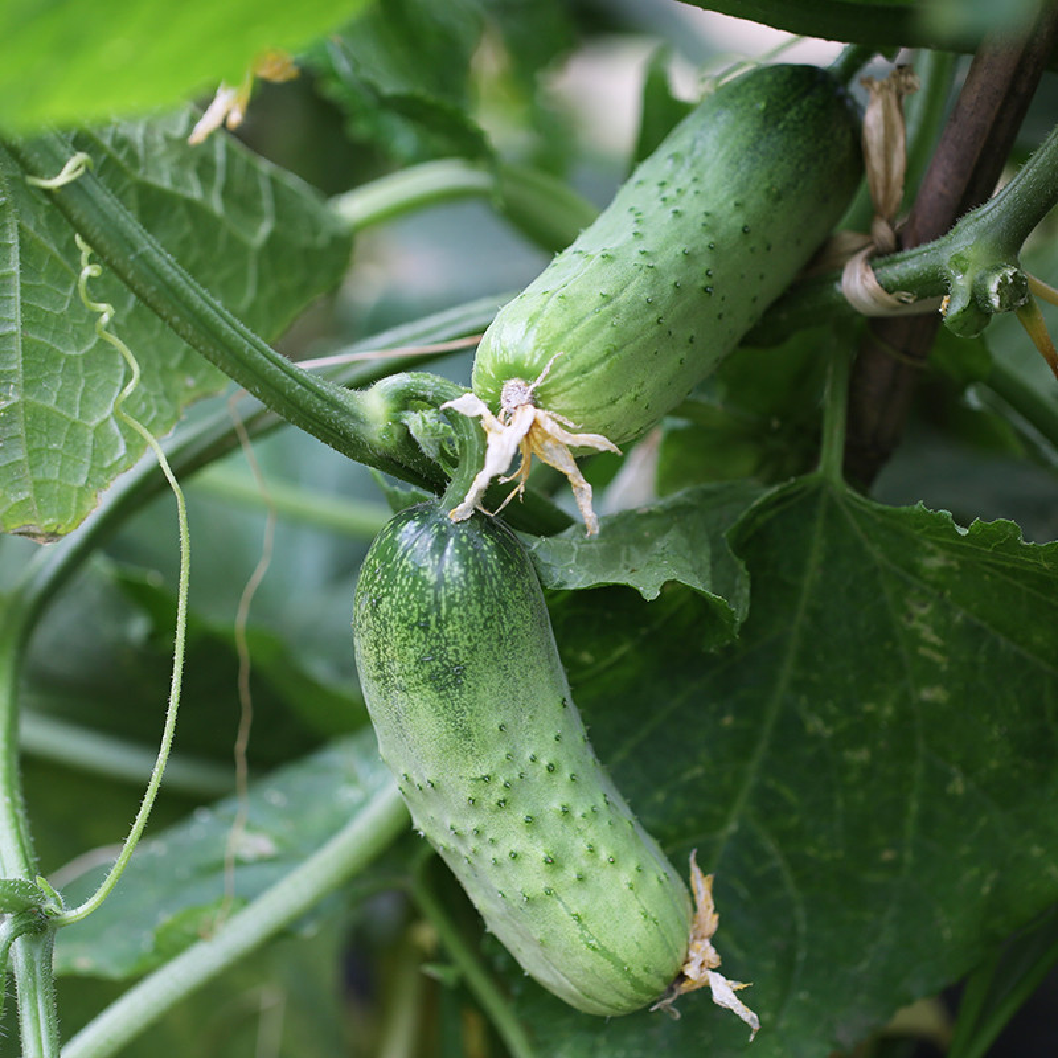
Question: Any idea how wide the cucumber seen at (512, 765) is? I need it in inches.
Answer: 1.4in

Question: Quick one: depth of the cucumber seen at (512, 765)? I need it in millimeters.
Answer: 309mm

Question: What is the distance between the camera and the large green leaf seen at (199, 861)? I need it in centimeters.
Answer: 42.8cm

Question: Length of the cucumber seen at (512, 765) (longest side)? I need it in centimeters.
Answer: 10.0cm

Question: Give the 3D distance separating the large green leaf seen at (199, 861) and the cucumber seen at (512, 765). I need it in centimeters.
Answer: 14.9cm

